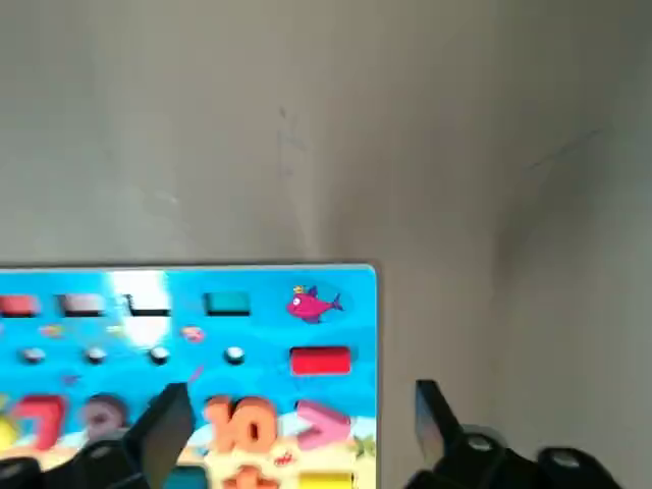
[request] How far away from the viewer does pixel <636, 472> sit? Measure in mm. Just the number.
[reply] 251
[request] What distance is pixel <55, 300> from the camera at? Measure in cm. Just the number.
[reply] 22.9
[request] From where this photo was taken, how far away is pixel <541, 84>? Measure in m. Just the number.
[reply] 0.182
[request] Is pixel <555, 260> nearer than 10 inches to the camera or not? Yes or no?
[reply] yes
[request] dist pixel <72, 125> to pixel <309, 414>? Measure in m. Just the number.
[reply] 0.206
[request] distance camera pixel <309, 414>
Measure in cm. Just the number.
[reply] 23.9
